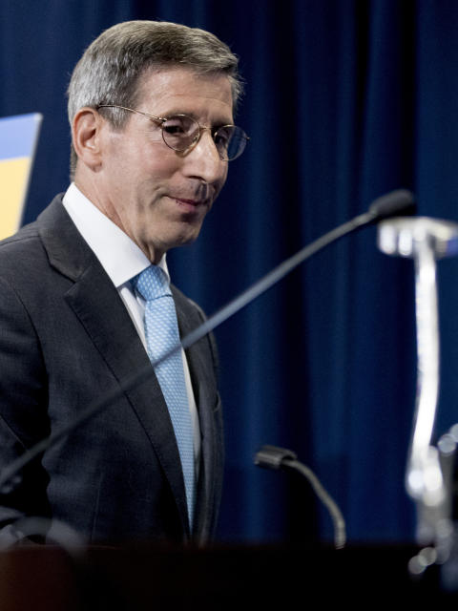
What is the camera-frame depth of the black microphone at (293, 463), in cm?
220.0
